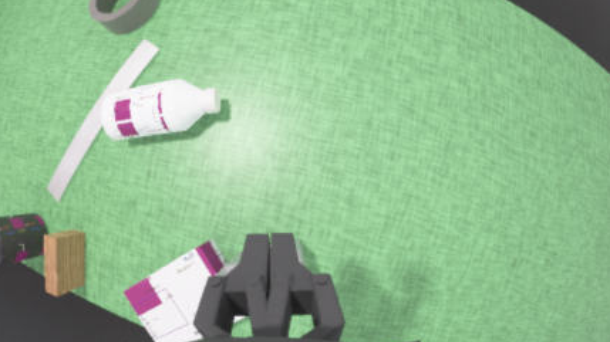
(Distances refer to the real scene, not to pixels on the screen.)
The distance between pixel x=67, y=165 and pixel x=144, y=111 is 18.8 cm.
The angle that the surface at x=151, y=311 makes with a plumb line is 90 degrees.
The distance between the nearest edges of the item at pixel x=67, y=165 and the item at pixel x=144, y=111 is 1.2 cm.
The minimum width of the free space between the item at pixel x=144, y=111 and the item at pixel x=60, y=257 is 15.2 cm.
